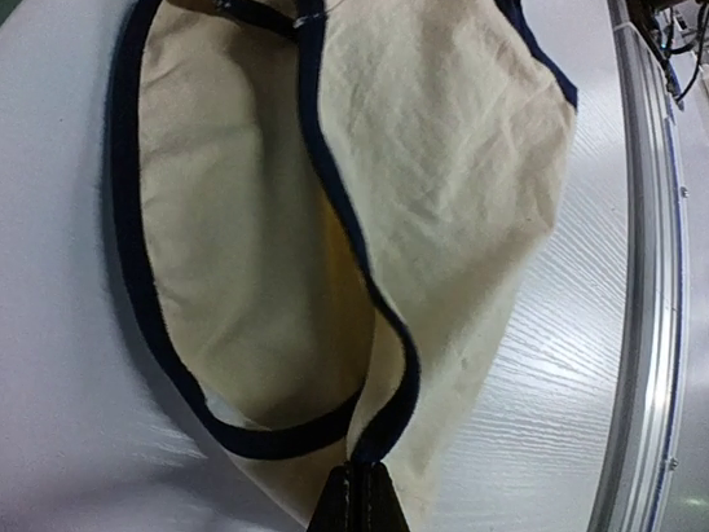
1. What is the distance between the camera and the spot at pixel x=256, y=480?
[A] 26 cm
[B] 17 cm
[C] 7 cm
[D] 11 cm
[D]
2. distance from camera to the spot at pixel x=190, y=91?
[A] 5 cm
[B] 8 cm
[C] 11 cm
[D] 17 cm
[C]
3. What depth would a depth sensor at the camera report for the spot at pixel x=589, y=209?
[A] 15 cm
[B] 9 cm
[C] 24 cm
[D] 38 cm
[C]
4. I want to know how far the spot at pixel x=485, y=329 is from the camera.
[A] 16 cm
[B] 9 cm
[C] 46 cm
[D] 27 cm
[A]
